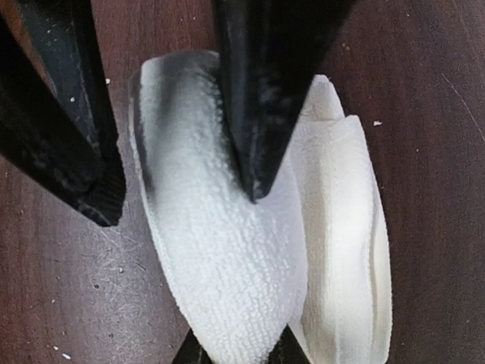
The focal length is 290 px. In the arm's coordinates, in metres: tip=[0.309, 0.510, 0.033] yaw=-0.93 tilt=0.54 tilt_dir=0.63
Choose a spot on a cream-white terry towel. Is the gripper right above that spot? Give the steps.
Cream-white terry towel: at (282, 279)
Where the gripper would land: (241, 326)
Offset right in the picture: about 0.009 m
Offset up in the picture: about 0.026 m
Picture right, in the arm's axes = (cos(yaw), sin(yaw)) = (cos(-0.93), sin(-0.93)) = (0.598, -0.802)
Picture up, in the arm's axes = (-sin(yaw), cos(yaw)) = (0.802, 0.598)
Move = offset right * picture right + offset up * picture up = 0.009 * (0.598, -0.802) + 0.026 * (0.802, 0.598) = (0.026, 0.008) m
New position = tip + move = (0.309, 0.510) + (0.026, 0.008) = (0.335, 0.518) m
Length of the move = sqrt(0.026^2 + 0.008^2) = 0.027 m
Lined up (within 0.02 m)? 0.027 >= 0.02, so no
